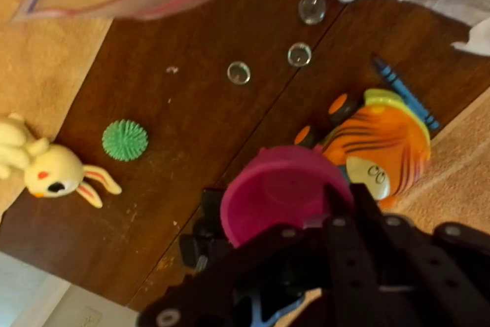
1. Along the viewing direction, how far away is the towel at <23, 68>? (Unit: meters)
0.328 m.
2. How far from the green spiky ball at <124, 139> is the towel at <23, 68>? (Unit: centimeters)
10.9 cm.
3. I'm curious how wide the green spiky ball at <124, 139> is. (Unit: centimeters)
3.9 cm.
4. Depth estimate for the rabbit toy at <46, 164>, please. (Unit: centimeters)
35.2 cm.
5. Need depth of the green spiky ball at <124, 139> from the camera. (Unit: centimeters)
33.9 cm.
